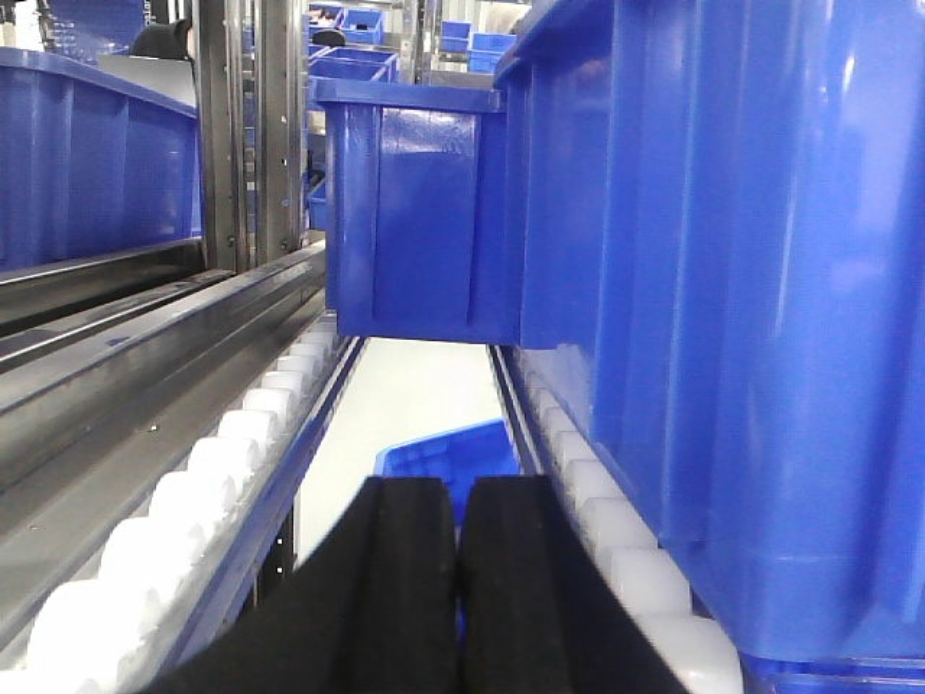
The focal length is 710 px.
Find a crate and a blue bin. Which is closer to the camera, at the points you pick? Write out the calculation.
Crate: at (97, 151), depth ≈ 64.8 cm
Blue bin: at (415, 152), depth ≈ 50.8 cm
Depths: 50.8 < 64.8
Closer: blue bin
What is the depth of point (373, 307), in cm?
53.4
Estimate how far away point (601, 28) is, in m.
0.278
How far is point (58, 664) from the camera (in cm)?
20.1
